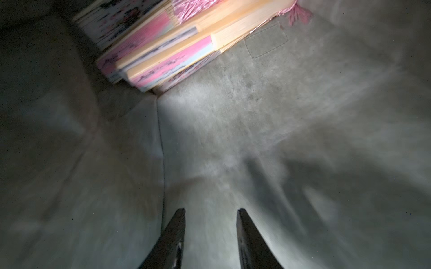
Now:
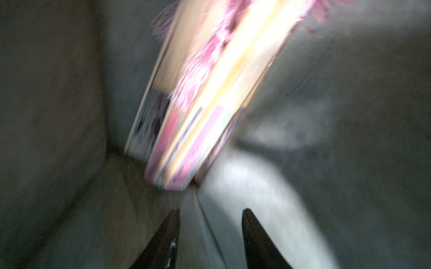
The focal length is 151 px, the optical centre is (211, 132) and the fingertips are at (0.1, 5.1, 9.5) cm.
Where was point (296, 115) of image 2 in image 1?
[252, 72]
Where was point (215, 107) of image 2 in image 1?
[207, 35]
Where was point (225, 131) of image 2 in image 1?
[200, 61]
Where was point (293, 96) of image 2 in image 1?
[255, 60]
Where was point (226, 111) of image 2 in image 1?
[211, 45]
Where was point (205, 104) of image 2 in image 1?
[200, 27]
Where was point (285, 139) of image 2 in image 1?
[241, 83]
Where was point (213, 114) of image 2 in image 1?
[202, 40]
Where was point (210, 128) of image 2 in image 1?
[194, 50]
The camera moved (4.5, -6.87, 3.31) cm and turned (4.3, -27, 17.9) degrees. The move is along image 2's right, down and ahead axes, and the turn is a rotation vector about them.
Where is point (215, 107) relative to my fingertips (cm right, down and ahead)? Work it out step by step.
In image 1: (207, 35)
Lens distortion: small, but non-square pixels can throw off triangulation
Depth by eye ≈ 14.4 cm
Right of the camera ≈ 0.4 cm
Down from the camera ≈ -2.2 cm
From the fingertips = (right, down, depth) − fingertips = (0.4, -2.2, 14.4) − (0.1, 5.1, 9.5) = (0.3, -7.3, 4.9) cm
If I closed now, would that point be between the fingertips? no
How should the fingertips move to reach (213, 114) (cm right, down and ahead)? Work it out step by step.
In image 1: (202, 40)
Lens distortion: small, but non-square pixels can throw off triangulation
Depth by eye ≈ 14.7 cm
Right of the camera ≈ 0.2 cm
Down from the camera ≈ -1.6 cm
From the fingertips = (right, down, depth) − fingertips = (0.2, -1.6, 14.7) − (0.1, 5.1, 9.5) = (0.1, -6.7, 5.2) cm
If I closed now, would that point be between the fingertips? no
